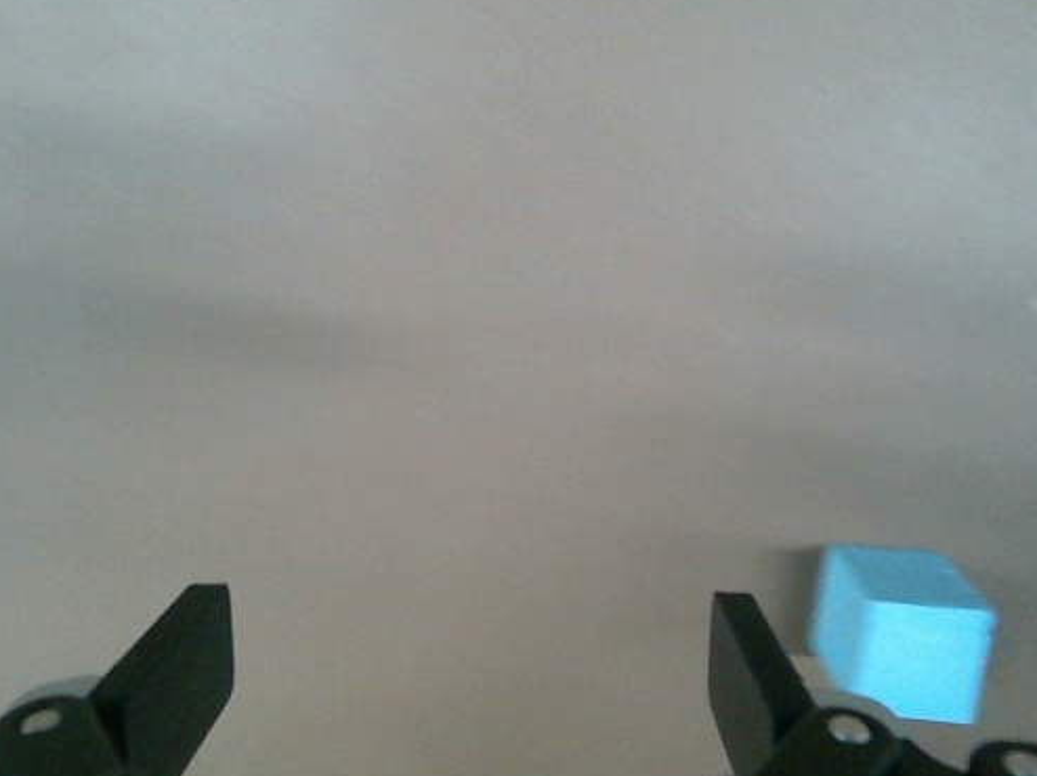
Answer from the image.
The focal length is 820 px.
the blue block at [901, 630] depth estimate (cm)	37
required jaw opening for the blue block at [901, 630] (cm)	9
